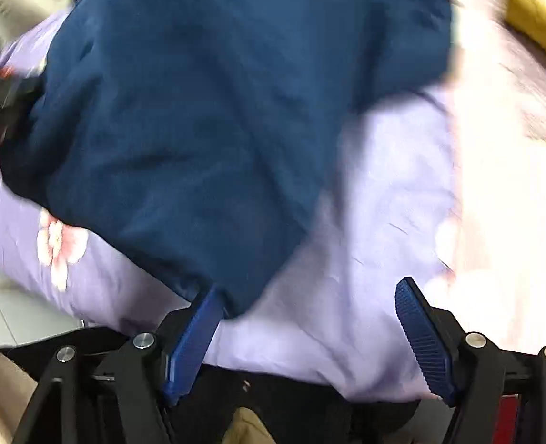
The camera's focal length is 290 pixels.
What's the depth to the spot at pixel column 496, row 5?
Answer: 23.3 centimeters.
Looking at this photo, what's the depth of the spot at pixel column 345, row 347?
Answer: 27.8 centimeters.
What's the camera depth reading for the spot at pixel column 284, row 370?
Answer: 29.3 centimeters.
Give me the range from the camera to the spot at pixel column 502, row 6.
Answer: 21.4 centimeters.
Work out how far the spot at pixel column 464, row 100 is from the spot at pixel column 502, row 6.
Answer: 17.6 centimeters.
